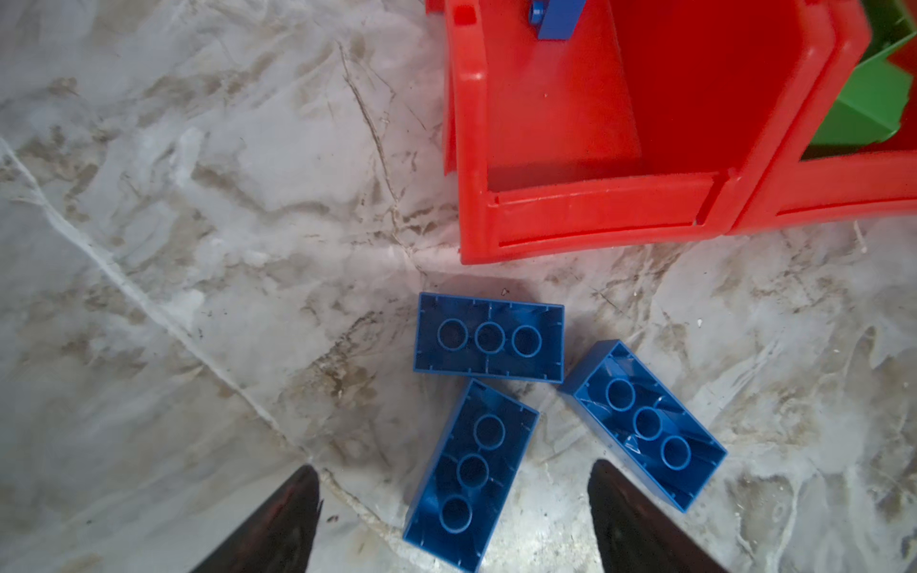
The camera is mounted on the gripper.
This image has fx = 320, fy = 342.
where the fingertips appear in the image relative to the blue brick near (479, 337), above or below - below
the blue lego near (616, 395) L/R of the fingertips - right
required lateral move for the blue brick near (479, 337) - right
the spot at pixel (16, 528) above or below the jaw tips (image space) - below
